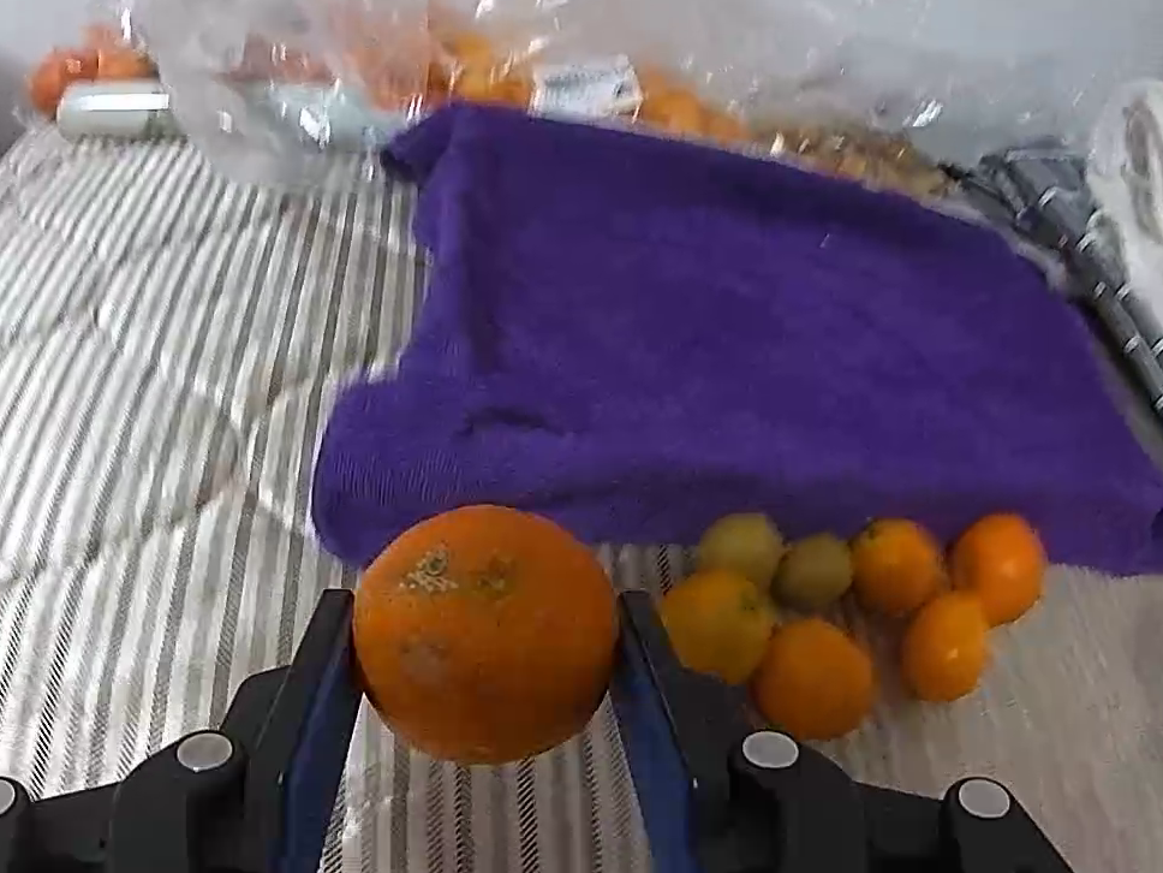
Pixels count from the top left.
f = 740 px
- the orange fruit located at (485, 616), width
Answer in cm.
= 3.8
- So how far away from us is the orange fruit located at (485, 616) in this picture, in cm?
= 9.9
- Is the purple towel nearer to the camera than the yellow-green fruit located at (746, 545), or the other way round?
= yellow-green fruit
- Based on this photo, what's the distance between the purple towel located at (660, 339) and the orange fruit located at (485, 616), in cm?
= 20.3
